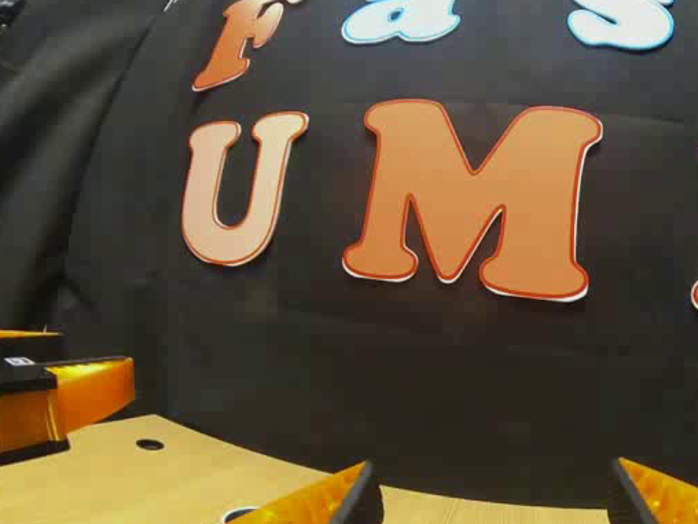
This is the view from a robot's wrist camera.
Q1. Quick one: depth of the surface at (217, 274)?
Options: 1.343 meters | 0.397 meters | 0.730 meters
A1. 0.730 meters

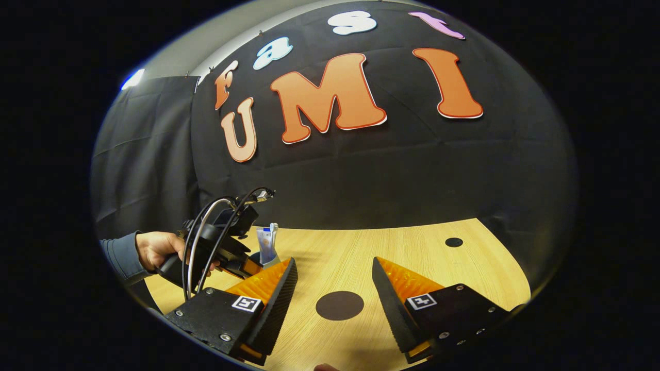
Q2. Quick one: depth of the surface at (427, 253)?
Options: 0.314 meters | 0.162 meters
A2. 0.314 meters

